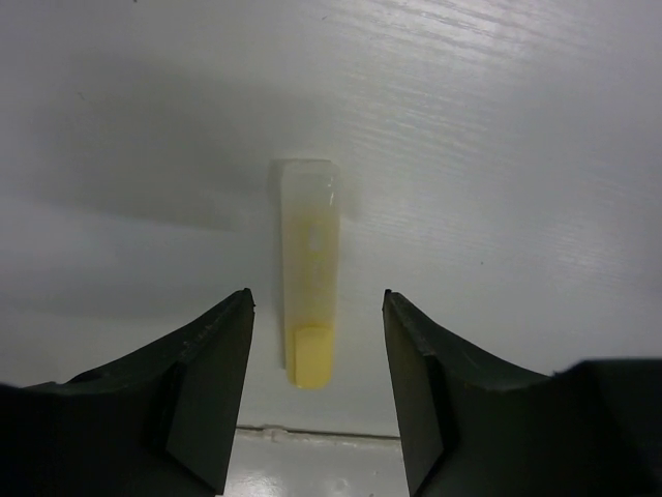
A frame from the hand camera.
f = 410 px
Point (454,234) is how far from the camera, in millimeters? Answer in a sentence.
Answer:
Relative to the camera, point (454,234) sits at a depth of 183 mm.
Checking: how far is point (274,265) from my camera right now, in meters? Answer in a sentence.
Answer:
Point (274,265) is at a depth of 0.181 m.
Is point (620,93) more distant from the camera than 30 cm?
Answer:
No
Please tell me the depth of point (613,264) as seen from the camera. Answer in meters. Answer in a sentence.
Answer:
The distance between the lens and point (613,264) is 0.203 m.
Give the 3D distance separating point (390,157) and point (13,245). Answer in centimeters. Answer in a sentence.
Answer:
The 3D distance between point (390,157) and point (13,245) comes to 15.6 cm.
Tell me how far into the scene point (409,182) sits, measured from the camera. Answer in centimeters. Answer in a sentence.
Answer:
The depth of point (409,182) is 16.7 cm.
